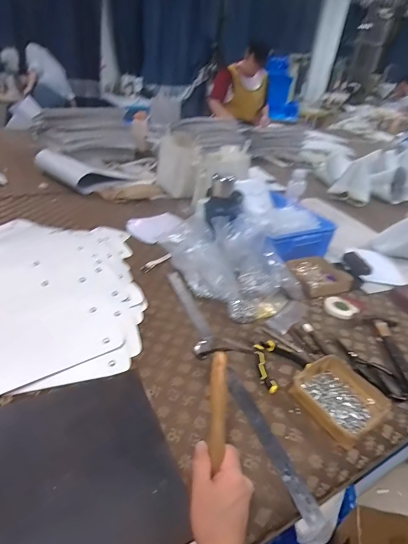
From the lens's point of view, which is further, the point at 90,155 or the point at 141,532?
the point at 90,155

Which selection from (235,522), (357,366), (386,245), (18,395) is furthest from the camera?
(386,245)

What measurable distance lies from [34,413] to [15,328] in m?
0.172

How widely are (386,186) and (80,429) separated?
61.42 inches

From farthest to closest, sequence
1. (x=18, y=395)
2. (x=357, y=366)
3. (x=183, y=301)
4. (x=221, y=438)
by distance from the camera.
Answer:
(x=183, y=301) > (x=357, y=366) > (x=18, y=395) > (x=221, y=438)

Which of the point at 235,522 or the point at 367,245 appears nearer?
the point at 235,522

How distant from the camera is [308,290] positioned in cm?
90.2

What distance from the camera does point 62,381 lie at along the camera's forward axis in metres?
0.602

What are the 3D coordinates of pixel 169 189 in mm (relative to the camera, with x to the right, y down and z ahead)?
(-149, -361, 1465)

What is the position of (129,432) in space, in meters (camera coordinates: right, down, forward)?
(-0.119, 0.256, 0.534)

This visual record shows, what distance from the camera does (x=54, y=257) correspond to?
2.552ft

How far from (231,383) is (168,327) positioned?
7.71 inches

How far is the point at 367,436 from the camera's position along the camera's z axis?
1.846 feet

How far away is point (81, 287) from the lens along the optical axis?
726 mm

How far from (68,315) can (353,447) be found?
567mm

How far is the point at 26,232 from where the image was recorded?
3.144 ft

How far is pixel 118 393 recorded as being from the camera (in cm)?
58.0

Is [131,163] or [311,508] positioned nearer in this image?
[311,508]

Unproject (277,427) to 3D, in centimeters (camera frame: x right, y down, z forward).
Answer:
(12.5, 26.6, 57.0)

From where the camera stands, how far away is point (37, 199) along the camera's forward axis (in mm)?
1228

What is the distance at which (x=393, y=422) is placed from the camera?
60.0cm

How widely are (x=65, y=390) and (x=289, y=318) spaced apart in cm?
50.9

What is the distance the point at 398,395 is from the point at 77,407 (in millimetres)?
588
